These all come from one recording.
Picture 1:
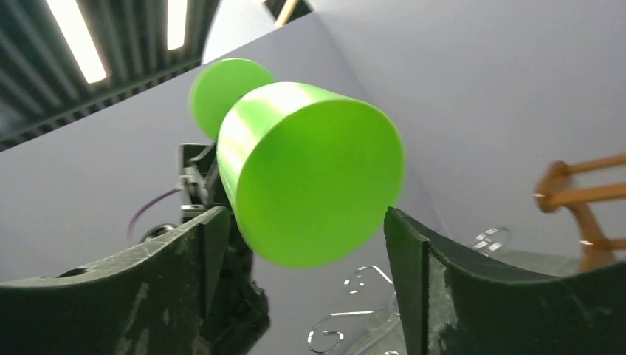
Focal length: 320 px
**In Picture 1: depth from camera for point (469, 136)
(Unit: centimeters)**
79.3

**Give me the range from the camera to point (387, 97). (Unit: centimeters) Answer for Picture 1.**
96.3

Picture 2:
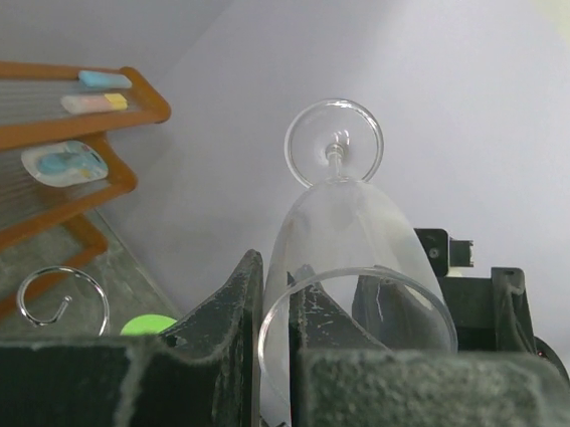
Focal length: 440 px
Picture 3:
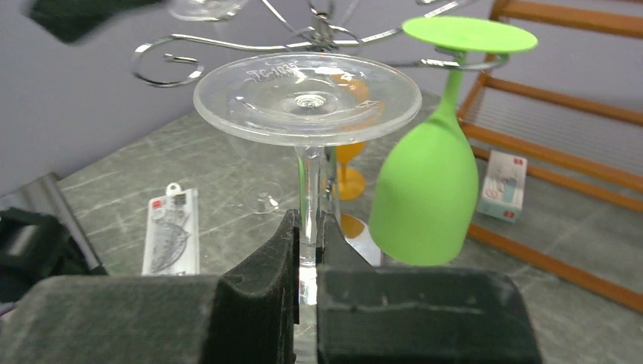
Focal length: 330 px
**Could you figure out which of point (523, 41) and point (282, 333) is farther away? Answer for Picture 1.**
point (282, 333)

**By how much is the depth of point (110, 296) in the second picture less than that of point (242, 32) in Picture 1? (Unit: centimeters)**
45.0

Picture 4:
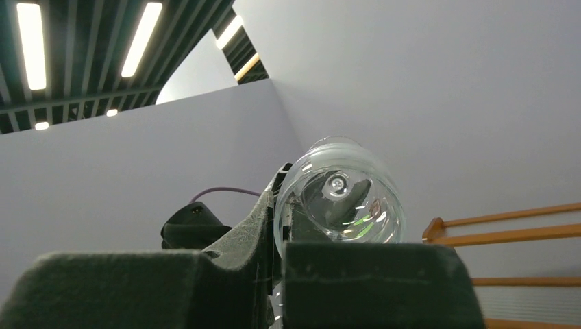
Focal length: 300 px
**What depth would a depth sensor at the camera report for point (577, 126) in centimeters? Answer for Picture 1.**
58.1

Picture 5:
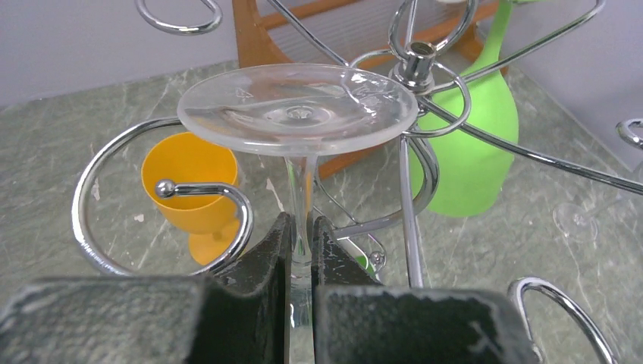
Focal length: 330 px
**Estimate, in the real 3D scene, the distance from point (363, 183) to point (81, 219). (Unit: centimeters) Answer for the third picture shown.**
48.4

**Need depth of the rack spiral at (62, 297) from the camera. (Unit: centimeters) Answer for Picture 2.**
70.4

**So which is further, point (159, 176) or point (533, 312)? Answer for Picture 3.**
point (159, 176)

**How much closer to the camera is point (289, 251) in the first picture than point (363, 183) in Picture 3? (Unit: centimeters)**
42.1

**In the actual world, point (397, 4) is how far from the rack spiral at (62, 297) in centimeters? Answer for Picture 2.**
75.9

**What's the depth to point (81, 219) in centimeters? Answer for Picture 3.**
55.3

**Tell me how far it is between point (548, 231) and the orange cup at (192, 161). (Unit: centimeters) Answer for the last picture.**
51.0

